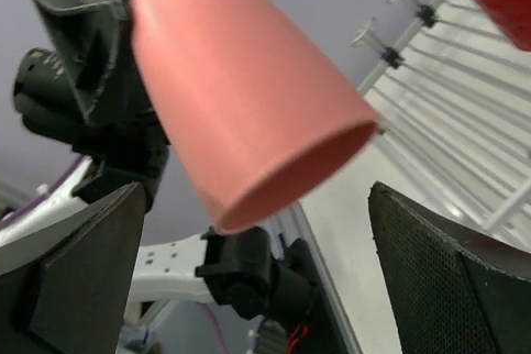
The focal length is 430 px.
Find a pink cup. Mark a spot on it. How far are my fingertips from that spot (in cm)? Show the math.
Where the fingertips would meet: at (254, 186), depth ≈ 14.9 cm
Pink cup: at (263, 119), depth ≈ 13.8 cm
Forward = object depth - fingertip depth = 13.8 - 14.9 = -1.1 cm
Right of the fingertips ≈ 0.3 cm
Down from the fingertips ≈ -2.3 cm
Distance = √(forward² + right² + down²) = √((-1.1)² + 0.3² + (-2.3)²) = 2.6 cm
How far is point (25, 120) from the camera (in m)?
0.34
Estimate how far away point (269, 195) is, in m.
0.17
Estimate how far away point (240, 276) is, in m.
0.45
